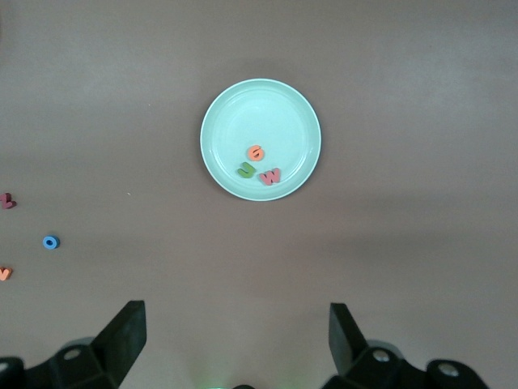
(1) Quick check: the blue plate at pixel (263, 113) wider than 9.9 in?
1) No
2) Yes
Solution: 1) No
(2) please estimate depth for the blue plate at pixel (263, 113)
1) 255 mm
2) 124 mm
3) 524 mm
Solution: 3) 524 mm
